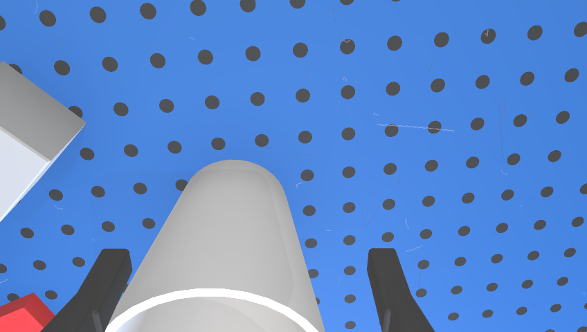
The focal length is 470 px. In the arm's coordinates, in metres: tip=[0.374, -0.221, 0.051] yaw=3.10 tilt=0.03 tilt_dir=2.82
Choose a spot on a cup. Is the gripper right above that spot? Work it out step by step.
Cup: at (223, 257)
Where the gripper would land: (257, 122)
Error right in the picture ≈ -0.011 m
Error up in the picture ≈ -0.010 m
Picture right, in the arm's axes = (cos(yaw), sin(yaw)) = (cos(3.10), sin(3.10)) = (-0.999, 0.042)
Picture up, in the arm's axes = (-sin(yaw), cos(yaw)) = (-0.042, -0.999)
Move = error right · picture right + error up · picture up = -0.011 · (-0.999, 0.042) + (-0.010) · (-0.042, -0.999) = (0.011, 0.010) m
New position = tip + move = (0.374, -0.221) + (0.011, 0.010) = (0.385, -0.211) m
Length of the move = √(0.011² + 0.010²) = 0.015 m
Lined up (within 0.02 m)? 0.015 < 0.02, so yes
